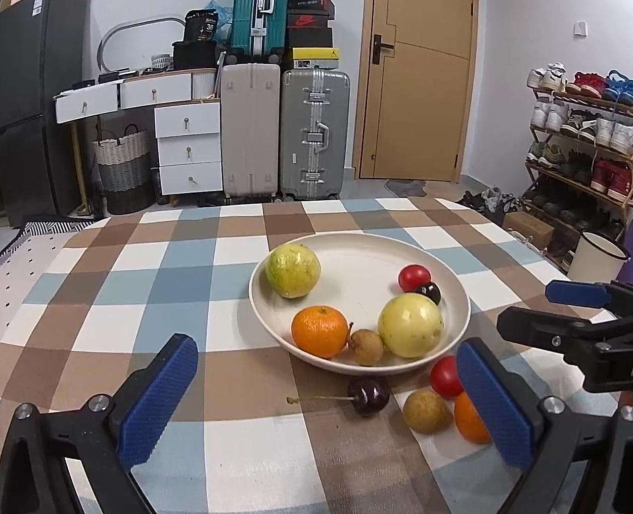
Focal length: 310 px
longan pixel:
[368, 347]
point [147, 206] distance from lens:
2258 mm
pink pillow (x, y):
Pink pillow not found
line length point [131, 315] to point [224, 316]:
121 mm
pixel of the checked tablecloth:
[133, 294]
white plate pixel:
[360, 246]
